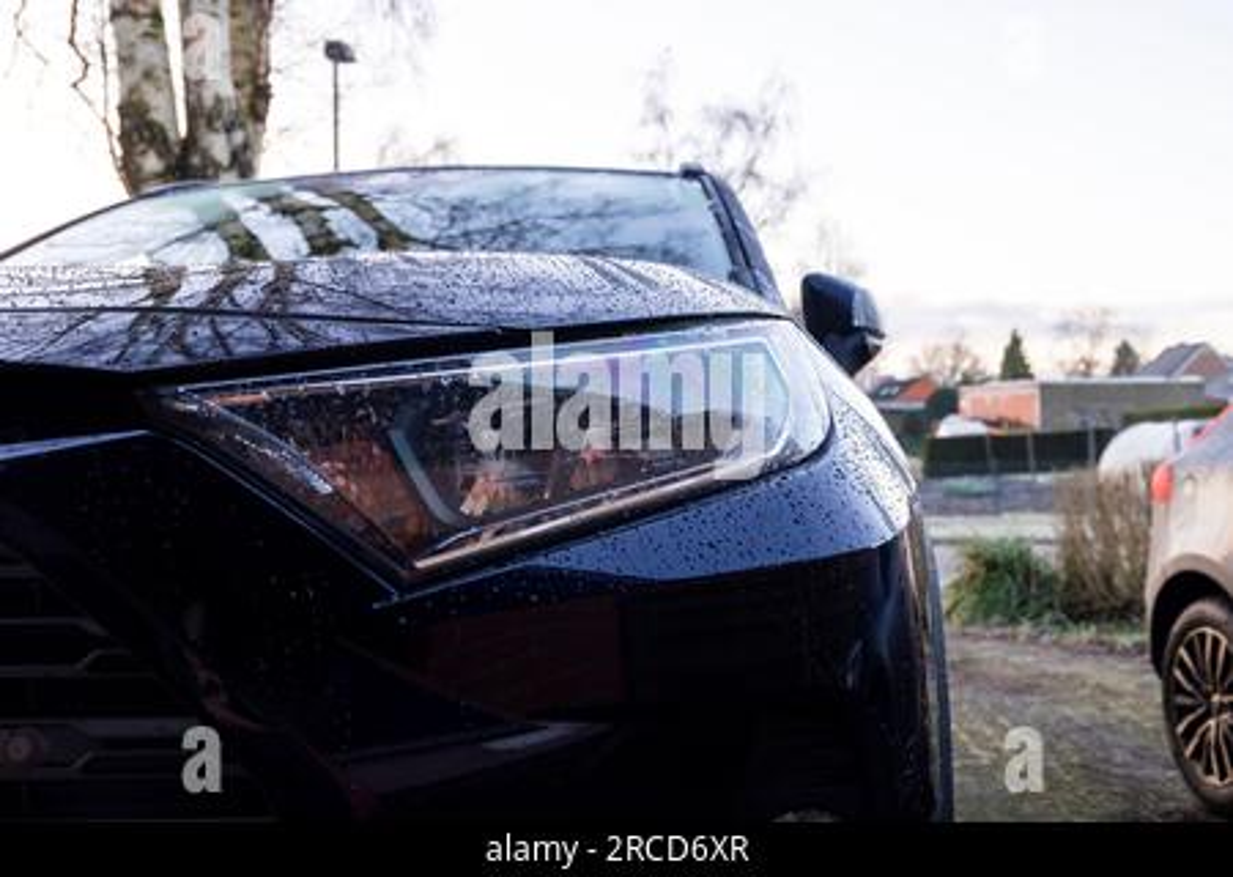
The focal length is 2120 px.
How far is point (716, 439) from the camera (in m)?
3.03
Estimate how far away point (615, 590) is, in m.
2.94
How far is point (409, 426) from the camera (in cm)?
296.7
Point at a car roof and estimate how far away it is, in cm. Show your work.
Location: (428, 168)
Edge pixels: (138, 195), (702, 168)
Size in pixels = sqrt((702 - 138)**2 + (195 - 168)**2) = 565 px
Actual size ~ 105.0 cm
Depth = focal length * actual size / size in pixels = 2120 * 105.0 / 565 = 394.0 cm
